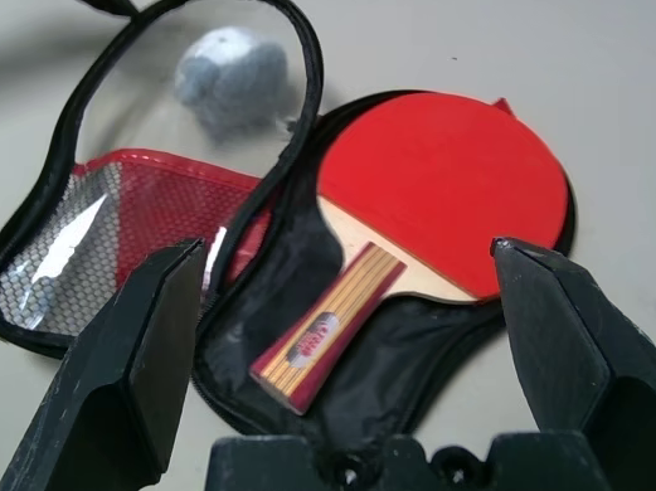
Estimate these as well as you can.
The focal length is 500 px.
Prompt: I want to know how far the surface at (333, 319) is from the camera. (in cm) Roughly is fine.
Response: 26

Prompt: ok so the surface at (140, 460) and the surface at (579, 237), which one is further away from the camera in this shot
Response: surface at (579, 237)

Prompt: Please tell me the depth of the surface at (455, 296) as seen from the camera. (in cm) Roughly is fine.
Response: 28

